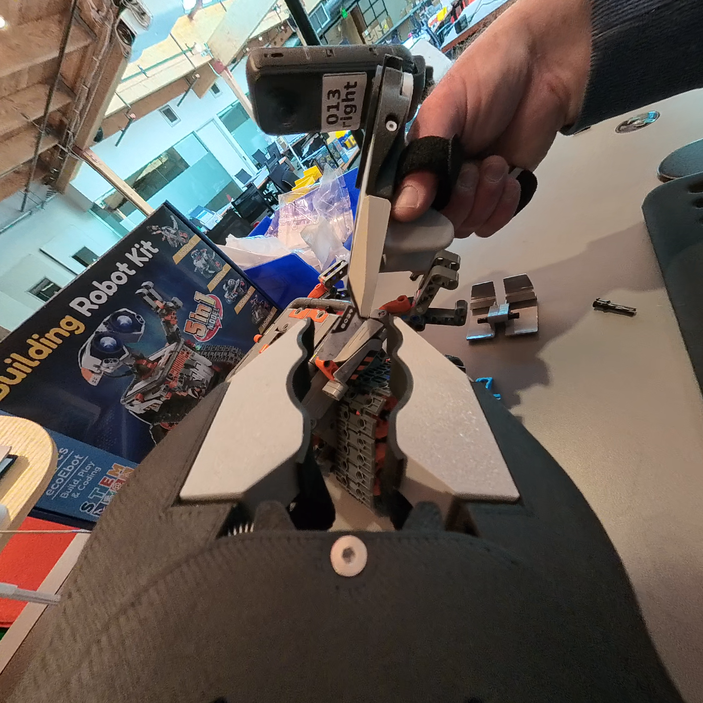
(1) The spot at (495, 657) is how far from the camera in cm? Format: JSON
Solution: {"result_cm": 3.9}
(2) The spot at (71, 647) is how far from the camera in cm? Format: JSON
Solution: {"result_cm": 4.3}
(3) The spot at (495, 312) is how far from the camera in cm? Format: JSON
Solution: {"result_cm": 25.5}
